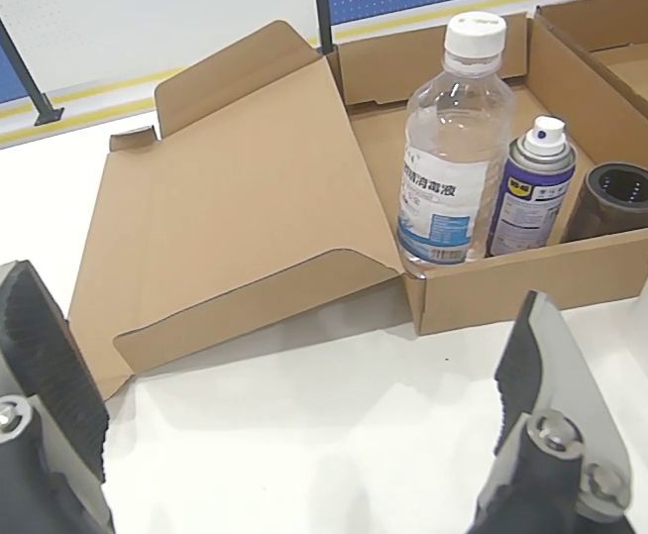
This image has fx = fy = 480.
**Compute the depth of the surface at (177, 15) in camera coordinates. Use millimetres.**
2190 millimetres.

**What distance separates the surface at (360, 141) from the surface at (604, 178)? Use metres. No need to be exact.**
0.23 metres.

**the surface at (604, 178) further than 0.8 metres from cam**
No.

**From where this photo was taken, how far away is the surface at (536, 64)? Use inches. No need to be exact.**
20 inches.

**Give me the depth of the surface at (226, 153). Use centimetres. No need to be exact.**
45 centimetres.

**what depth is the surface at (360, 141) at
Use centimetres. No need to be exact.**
50 centimetres.

